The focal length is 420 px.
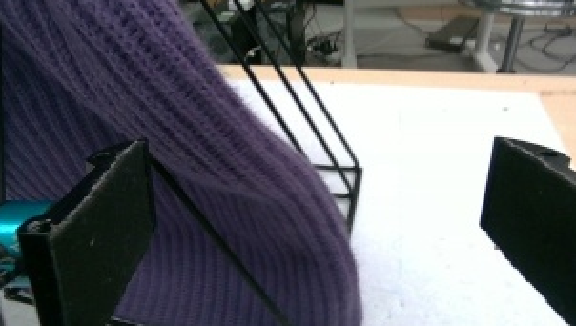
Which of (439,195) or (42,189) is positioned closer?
(42,189)

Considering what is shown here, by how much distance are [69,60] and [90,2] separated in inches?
0.82

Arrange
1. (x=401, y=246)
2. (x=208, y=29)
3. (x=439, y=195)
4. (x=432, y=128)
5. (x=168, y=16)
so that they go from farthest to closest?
(x=208, y=29) > (x=432, y=128) > (x=439, y=195) > (x=401, y=246) > (x=168, y=16)

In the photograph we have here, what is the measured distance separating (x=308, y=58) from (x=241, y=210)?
6.508 feet

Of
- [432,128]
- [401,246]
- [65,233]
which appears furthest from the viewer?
[432,128]

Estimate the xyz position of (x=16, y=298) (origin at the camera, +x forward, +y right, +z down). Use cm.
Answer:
(24.6, -16.3, 8.1)

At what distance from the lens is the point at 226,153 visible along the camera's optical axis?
121mm

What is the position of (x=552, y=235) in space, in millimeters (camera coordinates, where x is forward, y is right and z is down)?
(81, 51, 14)

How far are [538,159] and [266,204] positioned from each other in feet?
0.30

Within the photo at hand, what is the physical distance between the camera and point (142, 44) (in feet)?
0.33

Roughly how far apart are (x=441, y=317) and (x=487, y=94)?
10.35 inches

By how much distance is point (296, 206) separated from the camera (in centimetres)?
15.1

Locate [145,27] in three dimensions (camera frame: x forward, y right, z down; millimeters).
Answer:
(101, -35, -34)

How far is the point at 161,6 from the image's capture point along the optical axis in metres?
0.10

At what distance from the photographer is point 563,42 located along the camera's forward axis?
2053mm

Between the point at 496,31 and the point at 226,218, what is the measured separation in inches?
95.82

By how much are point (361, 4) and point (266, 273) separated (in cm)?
178.6

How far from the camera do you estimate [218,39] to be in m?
1.61

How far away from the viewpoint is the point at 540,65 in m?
1.87

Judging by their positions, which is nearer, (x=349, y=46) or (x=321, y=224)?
(x=321, y=224)

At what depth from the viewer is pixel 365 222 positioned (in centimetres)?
28.2

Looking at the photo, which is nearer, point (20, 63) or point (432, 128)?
point (20, 63)

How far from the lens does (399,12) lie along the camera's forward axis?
2602mm
